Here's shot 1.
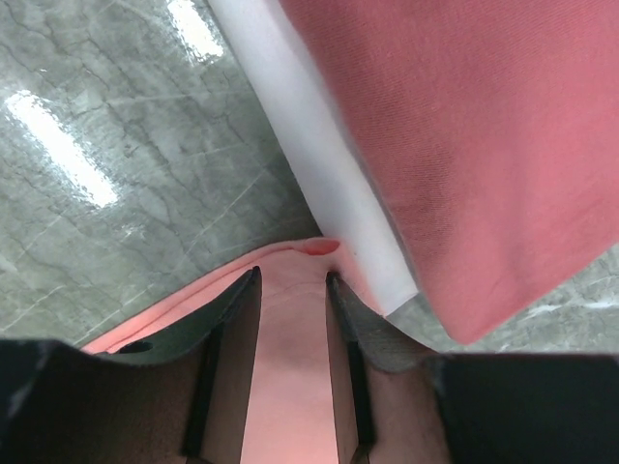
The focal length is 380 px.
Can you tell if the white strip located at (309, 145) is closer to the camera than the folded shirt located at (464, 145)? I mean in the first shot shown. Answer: No
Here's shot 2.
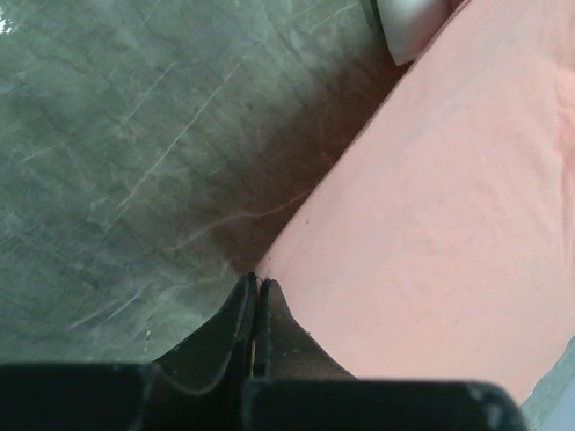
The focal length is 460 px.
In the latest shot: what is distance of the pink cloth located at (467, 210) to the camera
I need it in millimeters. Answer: 348 mm
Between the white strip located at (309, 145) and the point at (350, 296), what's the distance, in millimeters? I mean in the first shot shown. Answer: 51 mm
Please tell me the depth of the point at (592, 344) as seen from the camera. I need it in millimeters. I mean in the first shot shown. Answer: 233 mm
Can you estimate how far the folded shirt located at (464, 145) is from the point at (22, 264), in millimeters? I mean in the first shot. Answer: 164 mm
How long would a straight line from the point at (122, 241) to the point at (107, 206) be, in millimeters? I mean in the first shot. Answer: 15 mm
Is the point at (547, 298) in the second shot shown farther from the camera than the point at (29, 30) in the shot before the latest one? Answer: Yes
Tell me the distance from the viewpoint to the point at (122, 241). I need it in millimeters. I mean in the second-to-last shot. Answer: 151 mm
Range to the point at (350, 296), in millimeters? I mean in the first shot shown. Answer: 116 mm
